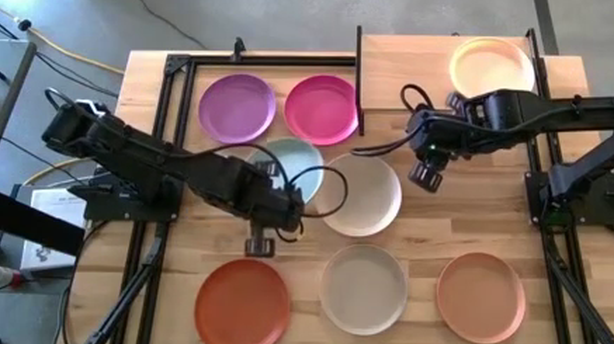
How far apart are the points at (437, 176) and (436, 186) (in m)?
0.017
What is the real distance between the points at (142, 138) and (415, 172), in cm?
43.1
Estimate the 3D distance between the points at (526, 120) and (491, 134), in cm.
5.0
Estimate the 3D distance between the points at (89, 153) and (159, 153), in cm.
11.1
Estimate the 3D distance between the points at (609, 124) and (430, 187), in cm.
28.2
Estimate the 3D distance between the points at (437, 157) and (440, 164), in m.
0.017
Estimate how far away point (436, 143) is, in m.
0.650
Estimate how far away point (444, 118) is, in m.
0.640
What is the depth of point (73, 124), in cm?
67.4
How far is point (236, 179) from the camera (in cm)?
67.6
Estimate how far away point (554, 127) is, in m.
0.628
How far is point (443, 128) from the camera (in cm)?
64.2
